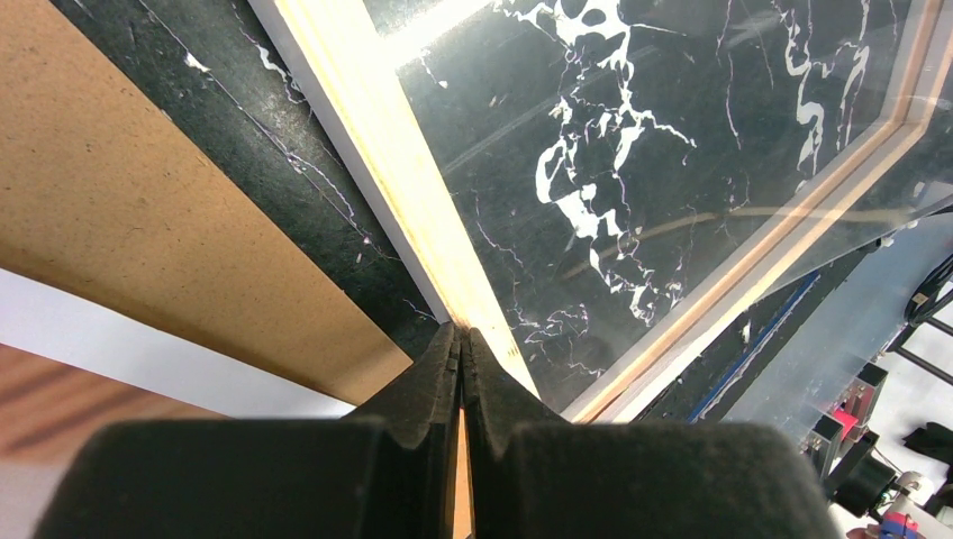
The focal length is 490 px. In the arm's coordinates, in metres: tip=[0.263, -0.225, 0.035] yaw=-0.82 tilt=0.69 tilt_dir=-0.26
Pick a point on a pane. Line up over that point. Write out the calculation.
Pane: at (633, 120)
Where the gripper would land: (438, 312)
Offset right in the picture ≈ 0.087 m
Offset up in the picture ≈ 0.050 m
Picture right, in the arm's axes = (cos(yaw), sin(yaw)) = (cos(-0.82), sin(-0.82)) = (0.682, -0.731)
Picture up, in the arm's axes = (-sin(yaw), cos(yaw)) = (0.731, 0.682)
Move = offset right × picture right + offset up × picture up = 0.087 × (0.682, -0.731) + 0.050 × (0.731, 0.682) = (0.096, -0.029) m
Target = tip + move = (0.263, -0.225) + (0.096, -0.029) = (0.359, -0.254) m
Distance to move = √(0.096² + (-0.029)²) = 0.100 m
Lined up to begin with (within 0.02 m)? 0.100 ≥ 0.02, so no
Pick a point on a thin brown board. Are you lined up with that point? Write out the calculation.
Thin brown board: at (134, 229)
Where the gripper would land: (438, 312)
Offset right in the picture ≈ -0.072 m
Offset up in the picture ≈ 0.048 m
Picture right, in the arm's axes = (cos(yaw), sin(yaw)) = (cos(-0.82), sin(-0.82)) = (0.682, -0.731)
Picture up, in the arm's axes = (-sin(yaw), cos(yaw)) = (0.731, 0.682)
Move = offset right × picture right + offset up × picture up = -0.072 × (0.682, -0.731) + 0.048 × (0.731, 0.682) = (-0.014, 0.085) m
Target = tip + move = (0.263, -0.225) + (-0.014, 0.085) = (0.249, -0.140) m
Distance to move = √((-0.014)² + 0.085²) = 0.086 m
Lined up (within 0.02 m)? 0.086 ≥ 0.02, so no
